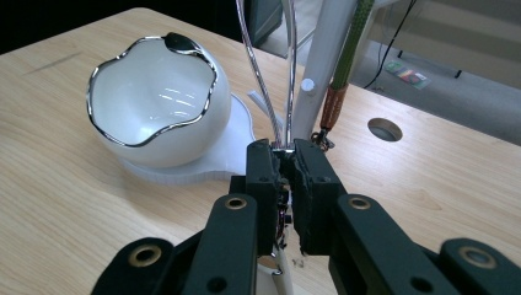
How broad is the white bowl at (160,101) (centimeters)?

Around 11.9 cm, I'd say.

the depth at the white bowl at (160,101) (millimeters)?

The white bowl at (160,101) sits about 302 mm away.

